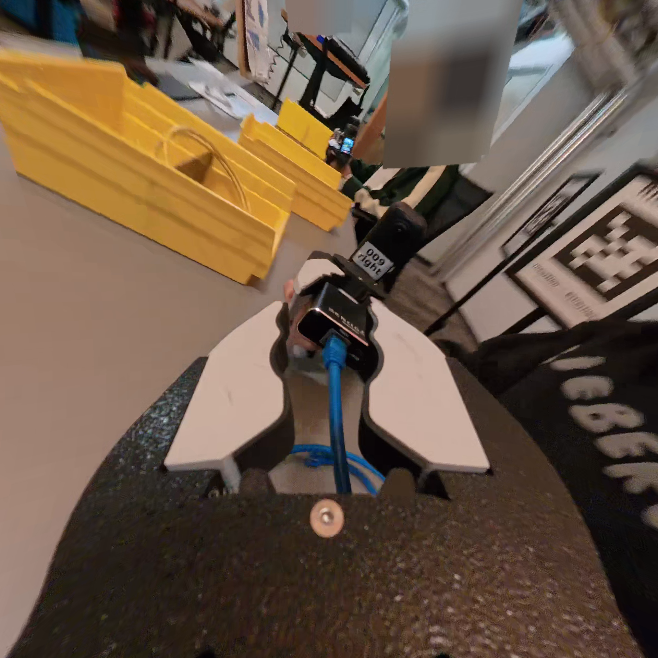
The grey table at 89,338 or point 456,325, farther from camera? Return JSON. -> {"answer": "point 456,325"}
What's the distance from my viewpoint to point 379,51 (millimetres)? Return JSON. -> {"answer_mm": 4737}
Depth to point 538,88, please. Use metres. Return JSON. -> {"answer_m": 2.982}
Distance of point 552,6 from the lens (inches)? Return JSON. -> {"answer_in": 94.0}
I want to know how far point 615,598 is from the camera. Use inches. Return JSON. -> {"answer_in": 9.1}
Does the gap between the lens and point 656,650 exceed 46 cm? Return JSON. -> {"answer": false}
